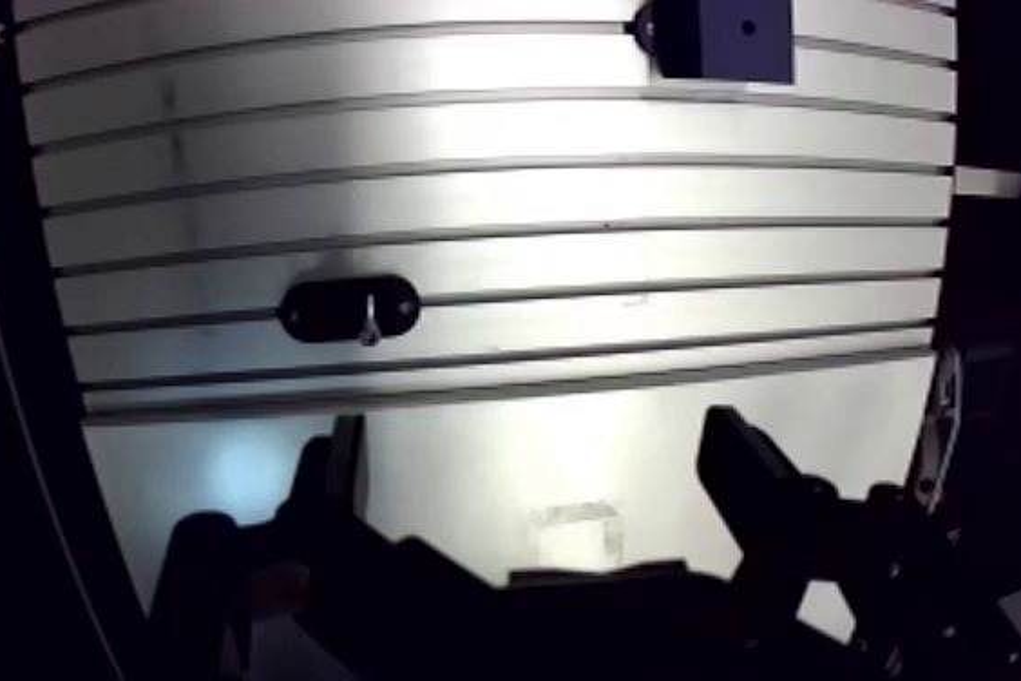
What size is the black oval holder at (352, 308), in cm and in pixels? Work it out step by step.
Physical size ≈ 10.6 cm
Edge pixels: (277, 317), (420, 306)
Apparent size = √((420 − 277)² + (317 − 306)²) = 143 px
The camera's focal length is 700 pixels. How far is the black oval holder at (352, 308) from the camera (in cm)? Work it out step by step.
Depth = focal length × physical size ÷ apparent size = 700 × 10.6 ÷ 143 = 51.9 cm
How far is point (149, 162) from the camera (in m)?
0.475
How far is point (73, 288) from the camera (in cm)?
50.7
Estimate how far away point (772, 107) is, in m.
0.471
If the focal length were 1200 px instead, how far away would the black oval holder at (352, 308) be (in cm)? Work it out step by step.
Depth = focal length × physical size ÷ apparent size = 1200 × 10.6 ÷ 143 = 89.0 cm
